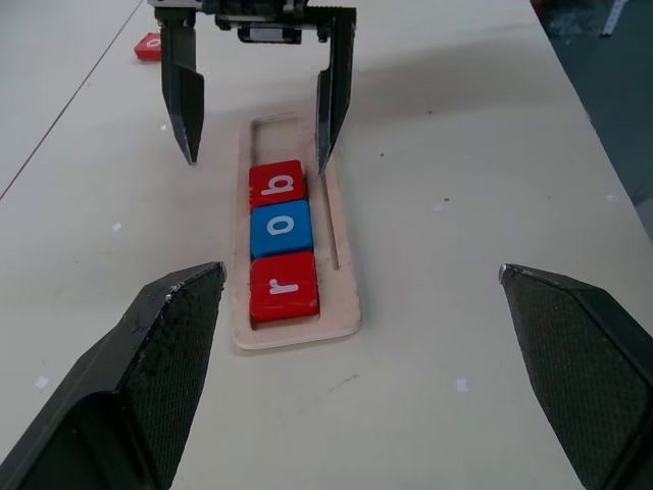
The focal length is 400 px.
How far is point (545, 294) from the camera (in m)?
0.082
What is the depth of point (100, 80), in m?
0.322
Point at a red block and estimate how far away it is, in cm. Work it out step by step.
Pixel: (284, 280)
Edge pixels: (251, 290), (317, 283)
Apparent size = √((317 - 251)² + (290 - 283)²) = 66 px
Physical size ≈ 3.0 cm
Distance from the camera = focal length · physical size / apparent size = 400 · 3.0 / 66 = 18.2 cm
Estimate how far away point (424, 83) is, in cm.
26.9
